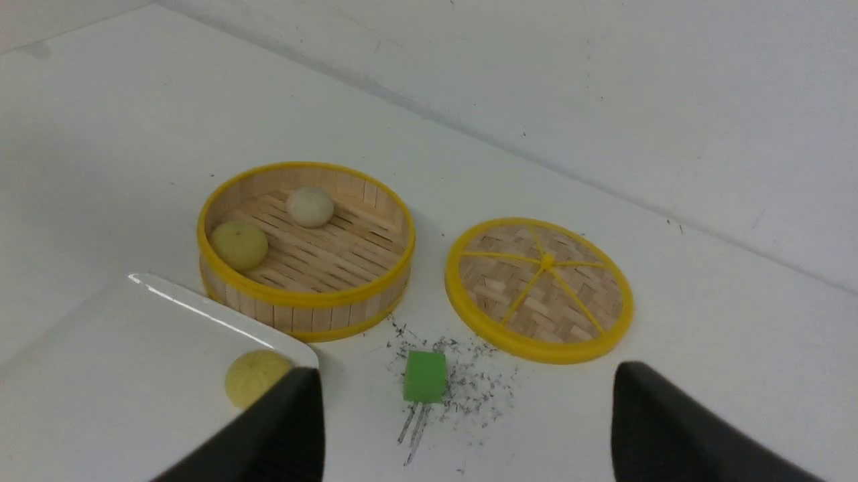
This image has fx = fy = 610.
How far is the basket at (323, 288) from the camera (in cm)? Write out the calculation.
Real size ≈ 22.6 cm
Opposite edges: (206, 201), (404, 289)
Size in pixels = sqrt((404 - 206)^2 + (289 - 201)^2) = 217 px
Depth = focal length * real size / size in pixels = 610 * 22.6 / 217 = 63.5 cm
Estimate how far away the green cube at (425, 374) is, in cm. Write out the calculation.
Real size ≈ 4.7 cm
Opposite edges: (423, 402), (427, 352)
Size in pixels = sqrt((427 - 423)^2 + (402 - 352)^2) = 50 px
Depth = focal length * real size / size in pixels = 610 * 4.7 / 50 = 57.3 cm
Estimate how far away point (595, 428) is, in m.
0.585
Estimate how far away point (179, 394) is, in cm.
53.5
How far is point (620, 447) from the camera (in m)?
0.114
